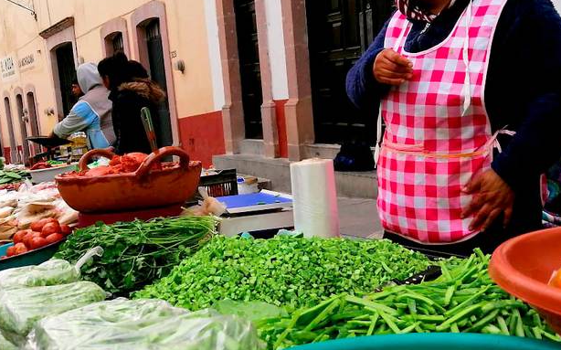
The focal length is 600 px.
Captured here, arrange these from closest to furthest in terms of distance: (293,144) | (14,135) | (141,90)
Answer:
1. (141,90)
2. (293,144)
3. (14,135)

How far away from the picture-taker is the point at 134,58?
13207 mm

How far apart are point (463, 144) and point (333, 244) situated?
20.3 inches

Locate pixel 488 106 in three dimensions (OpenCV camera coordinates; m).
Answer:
(0.64, -0.21, 1.89)

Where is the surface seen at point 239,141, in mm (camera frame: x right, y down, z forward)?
(-692, -569, 10247)

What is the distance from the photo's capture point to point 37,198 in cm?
343

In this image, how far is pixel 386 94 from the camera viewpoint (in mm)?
2051

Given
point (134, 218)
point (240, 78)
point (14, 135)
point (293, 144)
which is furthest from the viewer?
point (14, 135)

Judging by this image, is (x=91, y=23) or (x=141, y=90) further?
(x=91, y=23)

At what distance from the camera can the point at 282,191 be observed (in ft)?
28.4

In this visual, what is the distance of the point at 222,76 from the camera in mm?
10413

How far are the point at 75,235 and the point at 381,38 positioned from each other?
1.41 m

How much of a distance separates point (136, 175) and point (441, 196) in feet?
4.18

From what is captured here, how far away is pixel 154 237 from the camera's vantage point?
2.29 metres

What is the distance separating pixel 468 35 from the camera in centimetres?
184

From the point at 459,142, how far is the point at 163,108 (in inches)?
449

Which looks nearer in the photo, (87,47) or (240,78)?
(240,78)

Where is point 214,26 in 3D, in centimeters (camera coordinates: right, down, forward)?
(-113, -254, 1039)

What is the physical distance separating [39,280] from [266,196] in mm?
1419

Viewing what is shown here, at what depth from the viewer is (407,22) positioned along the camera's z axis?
6.86 ft

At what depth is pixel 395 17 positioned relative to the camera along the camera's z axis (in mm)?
2152

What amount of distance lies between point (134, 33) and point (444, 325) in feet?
41.7
